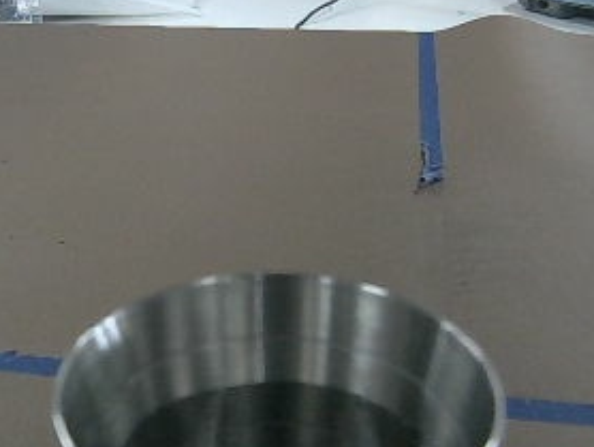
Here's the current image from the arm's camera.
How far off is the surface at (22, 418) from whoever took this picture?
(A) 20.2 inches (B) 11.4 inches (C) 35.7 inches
B
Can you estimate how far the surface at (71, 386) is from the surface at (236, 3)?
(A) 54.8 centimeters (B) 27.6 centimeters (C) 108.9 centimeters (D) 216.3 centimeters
C
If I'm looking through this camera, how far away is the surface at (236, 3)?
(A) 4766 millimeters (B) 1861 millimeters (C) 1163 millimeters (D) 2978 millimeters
C
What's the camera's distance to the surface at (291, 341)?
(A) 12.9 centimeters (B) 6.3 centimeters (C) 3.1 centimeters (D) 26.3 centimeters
A
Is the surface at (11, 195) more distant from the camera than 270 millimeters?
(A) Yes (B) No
A
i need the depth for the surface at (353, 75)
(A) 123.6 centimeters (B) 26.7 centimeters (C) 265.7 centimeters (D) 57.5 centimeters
D
